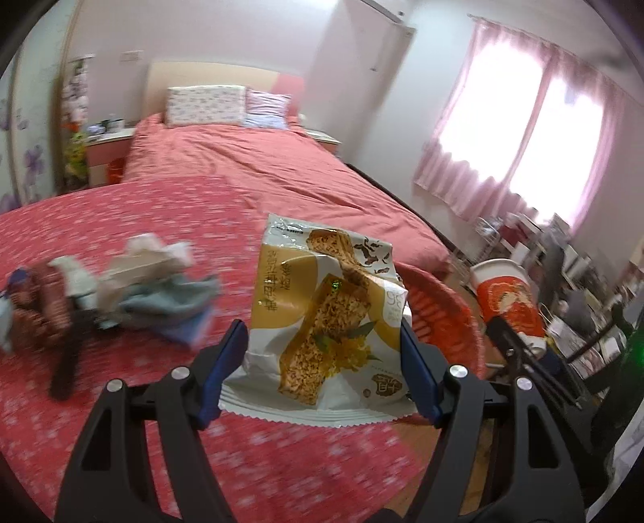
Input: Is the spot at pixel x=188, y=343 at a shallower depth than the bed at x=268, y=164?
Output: yes
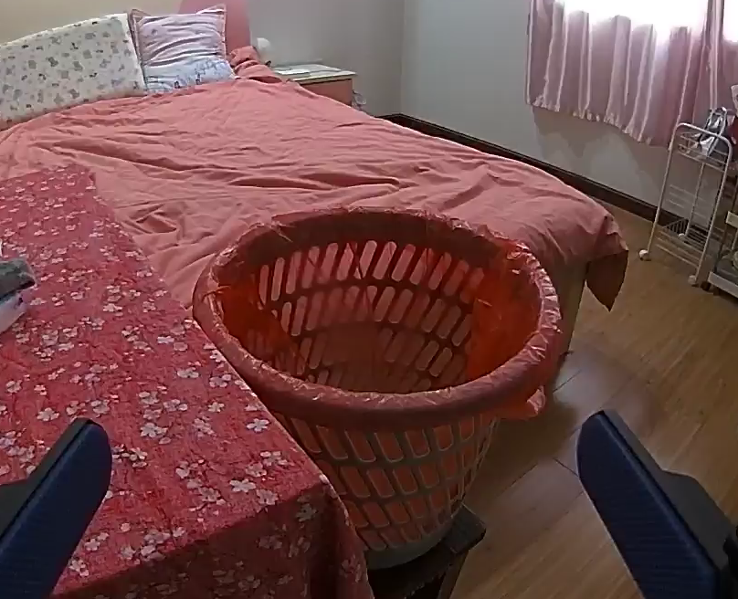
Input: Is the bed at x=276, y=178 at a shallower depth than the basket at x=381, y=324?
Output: no
